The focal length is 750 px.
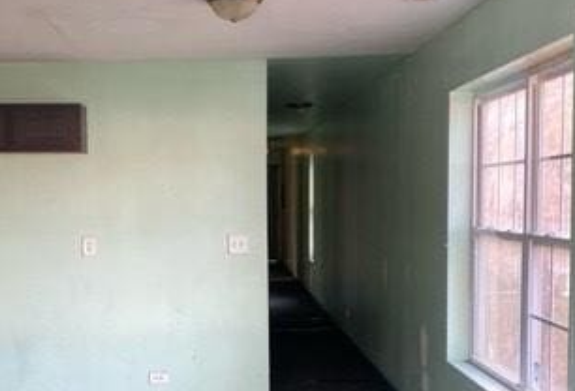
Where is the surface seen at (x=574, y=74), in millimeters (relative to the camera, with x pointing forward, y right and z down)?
(2649, 947, -401)

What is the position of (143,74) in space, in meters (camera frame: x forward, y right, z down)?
(4.73, -0.92, -0.77)

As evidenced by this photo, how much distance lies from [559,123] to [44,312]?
128 inches

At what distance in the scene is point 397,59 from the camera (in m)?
4.96

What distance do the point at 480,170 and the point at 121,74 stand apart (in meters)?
2.27

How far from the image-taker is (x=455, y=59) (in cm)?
384

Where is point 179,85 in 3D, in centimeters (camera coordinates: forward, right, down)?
(475, -69, -70)

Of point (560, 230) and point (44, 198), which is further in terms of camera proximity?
point (44, 198)

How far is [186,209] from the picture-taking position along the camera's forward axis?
4.78 metres

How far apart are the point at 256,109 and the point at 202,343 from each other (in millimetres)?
1537

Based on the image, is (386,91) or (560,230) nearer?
(560,230)

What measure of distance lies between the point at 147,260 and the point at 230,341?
2.46 ft

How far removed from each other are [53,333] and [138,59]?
1.83 meters

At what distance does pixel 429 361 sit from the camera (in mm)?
4378

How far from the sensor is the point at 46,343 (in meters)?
4.67

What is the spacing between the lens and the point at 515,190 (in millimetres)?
3424

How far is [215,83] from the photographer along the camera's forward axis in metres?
4.77

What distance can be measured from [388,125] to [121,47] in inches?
80.1

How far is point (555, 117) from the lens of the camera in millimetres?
3046

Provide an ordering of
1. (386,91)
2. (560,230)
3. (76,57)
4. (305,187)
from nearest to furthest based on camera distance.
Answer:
(560,230) → (76,57) → (386,91) → (305,187)

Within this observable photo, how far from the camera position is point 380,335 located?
5.82 meters

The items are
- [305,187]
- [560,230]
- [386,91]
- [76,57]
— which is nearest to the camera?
[560,230]
